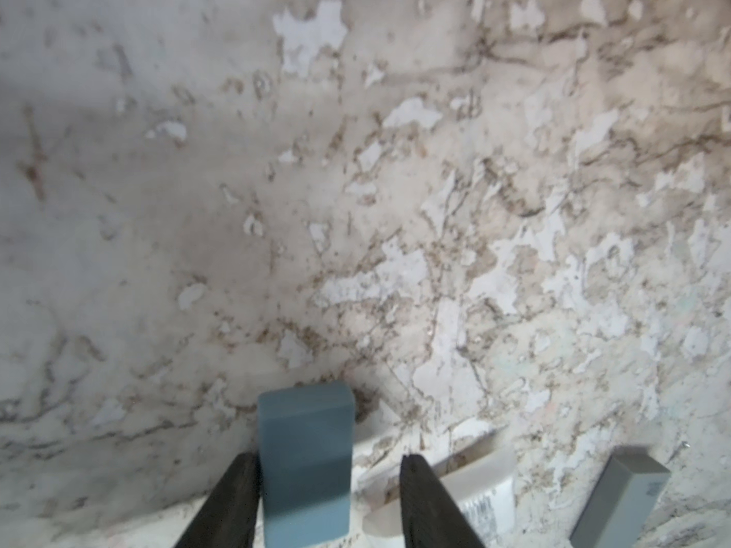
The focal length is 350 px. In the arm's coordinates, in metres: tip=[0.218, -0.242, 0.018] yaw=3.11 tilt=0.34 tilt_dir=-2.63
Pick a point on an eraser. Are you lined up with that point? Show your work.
Eraser: pixel (305, 470)
Going straight down, the gripper lands at: (327, 467)
Offset right in the picture ≈ -0.007 m
Offset up in the picture ≈ 0.004 m
Picture right, in the arm's axes = (cos(yaw), sin(yaw)) = (cos(3.11), sin(3.11)) = (-1.000, 0.032)
Picture up, in the arm's axes = (-sin(yaw), cos(yaw)) = (-0.032, -1.000)
Move = offset right · picture right + offset up · picture up = -0.007 · (-1.000, 0.032) + 0.004 · (-0.032, -1.000) = (0.007, -0.004) m
New position = tip + move = (0.218, -0.242) + (0.007, -0.004) = (0.225, -0.246) m
Distance to move = √(0.007² + (-0.004)²) = 0.008 m
Lined up (within 0.02 m)? 0.008 < 0.02, so yes
